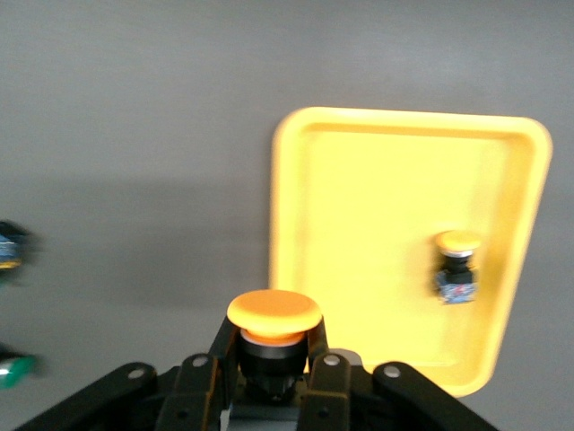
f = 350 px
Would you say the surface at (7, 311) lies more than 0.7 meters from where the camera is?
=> No
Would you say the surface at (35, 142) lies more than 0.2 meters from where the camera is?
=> Yes
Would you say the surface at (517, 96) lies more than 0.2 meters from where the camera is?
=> Yes
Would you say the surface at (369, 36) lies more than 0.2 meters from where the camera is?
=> Yes
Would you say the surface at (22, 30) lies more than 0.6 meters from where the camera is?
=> No
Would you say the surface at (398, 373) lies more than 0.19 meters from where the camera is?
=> No
